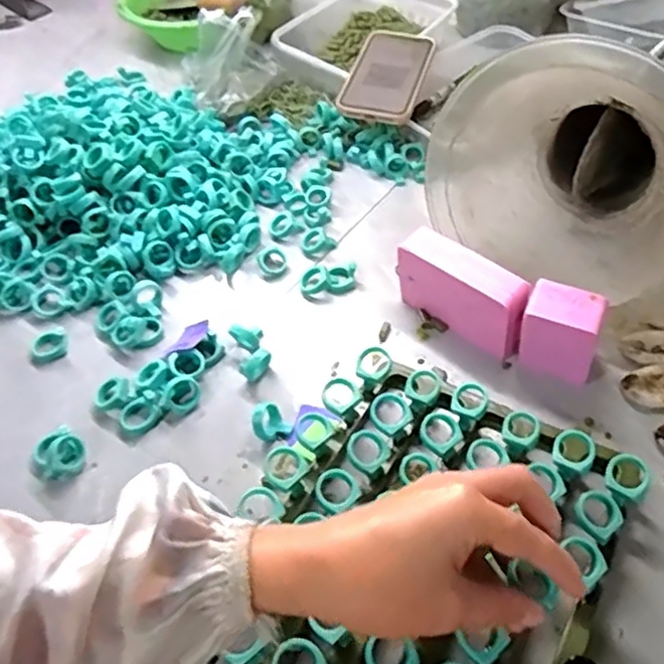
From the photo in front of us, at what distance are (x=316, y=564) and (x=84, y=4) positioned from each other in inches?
38.45

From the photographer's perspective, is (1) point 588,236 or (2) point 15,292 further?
(2) point 15,292

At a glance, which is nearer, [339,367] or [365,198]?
[339,367]

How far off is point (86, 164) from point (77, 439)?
0.883ft

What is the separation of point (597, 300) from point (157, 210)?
40.5 centimetres

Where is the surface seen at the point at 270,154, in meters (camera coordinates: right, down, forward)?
(-0.064, -0.190, 0.700)

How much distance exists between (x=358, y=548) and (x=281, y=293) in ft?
1.083

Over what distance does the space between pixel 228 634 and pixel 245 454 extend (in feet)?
0.675

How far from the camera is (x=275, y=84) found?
76.0 centimetres

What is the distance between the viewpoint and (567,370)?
0.506 meters

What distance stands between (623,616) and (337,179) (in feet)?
1.562

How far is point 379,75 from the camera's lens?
0.690 m

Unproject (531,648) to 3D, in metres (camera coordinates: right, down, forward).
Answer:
(0.120, 0.188, 0.400)

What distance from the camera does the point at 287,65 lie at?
2.508 ft

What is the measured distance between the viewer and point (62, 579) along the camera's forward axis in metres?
0.301

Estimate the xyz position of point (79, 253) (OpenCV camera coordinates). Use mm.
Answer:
(-232, -75, 636)

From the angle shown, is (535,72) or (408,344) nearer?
(535,72)

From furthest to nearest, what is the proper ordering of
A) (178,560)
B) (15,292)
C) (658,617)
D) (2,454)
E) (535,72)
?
(15,292) > (2,454) > (535,72) > (658,617) > (178,560)

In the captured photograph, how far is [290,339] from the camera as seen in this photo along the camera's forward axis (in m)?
0.575

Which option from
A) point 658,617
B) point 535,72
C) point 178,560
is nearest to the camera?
point 178,560

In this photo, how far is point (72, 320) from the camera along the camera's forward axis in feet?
2.003

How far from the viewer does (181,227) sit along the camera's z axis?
2.051 ft

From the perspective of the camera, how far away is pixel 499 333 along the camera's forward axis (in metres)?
0.502
